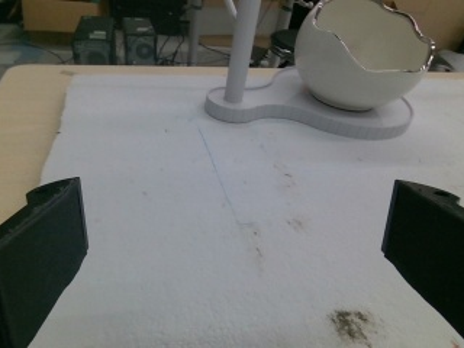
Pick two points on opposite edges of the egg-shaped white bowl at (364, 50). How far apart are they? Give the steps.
Physical span ≈ 13.4 cm
Opposite edges: (295, 55), (431, 55)
Apparent span = 431 − 295 = 136 px
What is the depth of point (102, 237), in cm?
19.9
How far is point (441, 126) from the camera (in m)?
0.37
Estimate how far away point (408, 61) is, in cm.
33.8
